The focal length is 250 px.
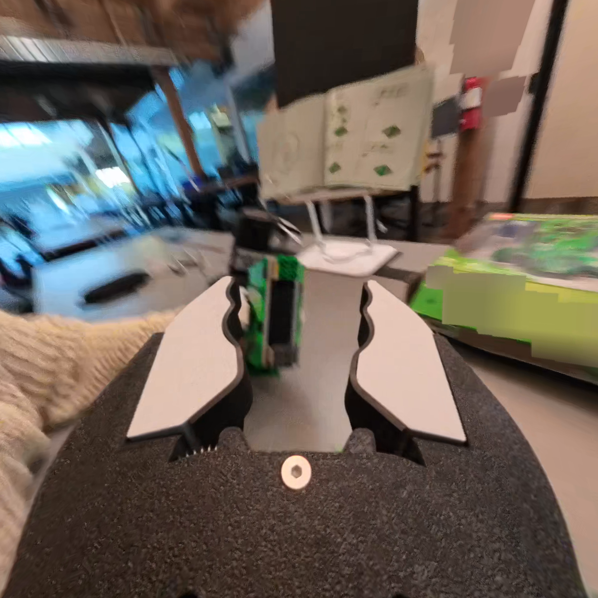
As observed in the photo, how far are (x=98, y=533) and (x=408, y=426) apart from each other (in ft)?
0.209

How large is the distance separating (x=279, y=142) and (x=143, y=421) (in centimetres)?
64.4

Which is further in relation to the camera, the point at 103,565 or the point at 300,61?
the point at 300,61

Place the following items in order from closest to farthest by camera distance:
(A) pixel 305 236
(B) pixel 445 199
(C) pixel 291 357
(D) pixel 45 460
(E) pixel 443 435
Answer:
(E) pixel 443 435, (C) pixel 291 357, (D) pixel 45 460, (A) pixel 305 236, (B) pixel 445 199

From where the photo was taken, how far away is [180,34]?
170.33 inches

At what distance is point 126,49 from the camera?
3.677 meters

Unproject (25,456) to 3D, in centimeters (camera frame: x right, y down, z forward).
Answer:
(-28.1, 16.2, 25.8)

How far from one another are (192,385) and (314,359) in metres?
0.286

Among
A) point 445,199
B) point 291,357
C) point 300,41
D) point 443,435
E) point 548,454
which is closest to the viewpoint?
point 443,435

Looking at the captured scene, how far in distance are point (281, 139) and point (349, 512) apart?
66.4 centimetres

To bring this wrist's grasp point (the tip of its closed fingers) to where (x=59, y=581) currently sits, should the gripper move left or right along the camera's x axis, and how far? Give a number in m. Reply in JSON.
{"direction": "left", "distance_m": 0.037}

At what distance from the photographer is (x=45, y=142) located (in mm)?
4313

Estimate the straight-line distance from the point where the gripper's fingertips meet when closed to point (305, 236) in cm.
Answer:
75.0

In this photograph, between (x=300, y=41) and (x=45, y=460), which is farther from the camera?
(x=300, y=41)

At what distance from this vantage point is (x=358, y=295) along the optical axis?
18.48 inches

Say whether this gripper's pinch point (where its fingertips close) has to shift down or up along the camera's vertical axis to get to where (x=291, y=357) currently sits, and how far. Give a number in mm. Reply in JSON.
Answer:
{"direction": "down", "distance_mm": 51}

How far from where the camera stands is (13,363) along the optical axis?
296mm

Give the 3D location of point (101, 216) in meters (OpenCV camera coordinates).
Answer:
(-2.842, -1.182, 3.614)

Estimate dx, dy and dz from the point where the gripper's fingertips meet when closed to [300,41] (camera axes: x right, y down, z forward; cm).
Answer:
(0.2, -50.5, 35.8)

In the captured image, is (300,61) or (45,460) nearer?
(45,460)

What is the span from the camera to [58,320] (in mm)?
359

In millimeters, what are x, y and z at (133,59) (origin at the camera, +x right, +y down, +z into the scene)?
(-2480, -3588, 3766)

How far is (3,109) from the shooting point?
12.830 feet

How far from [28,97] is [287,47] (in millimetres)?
5580

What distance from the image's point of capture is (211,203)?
4.222 meters

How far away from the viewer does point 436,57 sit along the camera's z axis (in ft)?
9.604

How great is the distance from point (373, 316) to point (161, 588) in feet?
0.283
